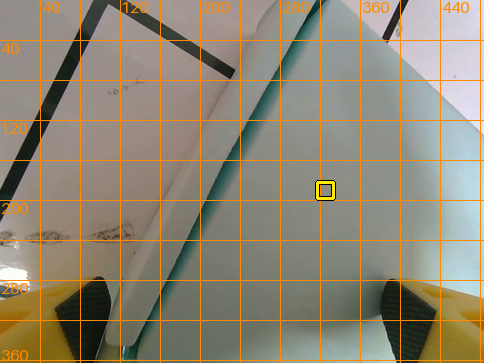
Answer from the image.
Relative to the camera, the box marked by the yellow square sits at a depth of nine centimetres.
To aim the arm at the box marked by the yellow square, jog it two centimetres right and three centimetres up.
